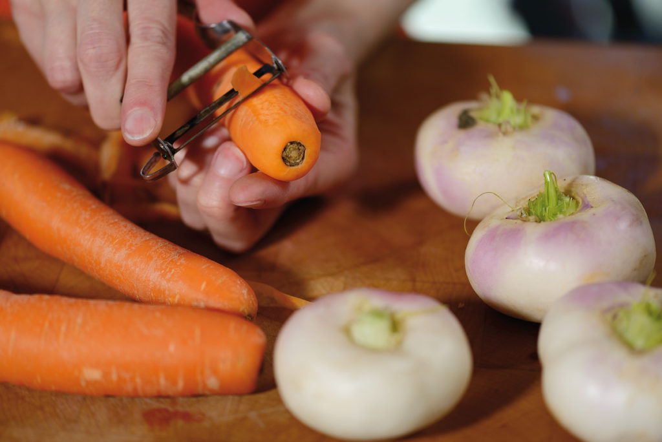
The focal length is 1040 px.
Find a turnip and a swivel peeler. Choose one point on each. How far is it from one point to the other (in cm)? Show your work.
Turnip: at (558, 244), depth: about 40.6 cm
Swivel peeler: at (205, 117), depth: about 46.0 cm
Gap in the image plane: about 15.5 cm
Depth gap = 46.0 - 40.6 = 5.4 cm
Distance = sqrt(gap in the image plane^2 + depth gap^2) = sqrt(15.5^2 + 5.4^2) = 16.4 cm
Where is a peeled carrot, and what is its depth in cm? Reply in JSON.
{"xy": [265, 119], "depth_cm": 44.0}
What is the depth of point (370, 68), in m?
0.651
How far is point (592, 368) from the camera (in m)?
0.363
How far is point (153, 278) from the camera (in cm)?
44.7
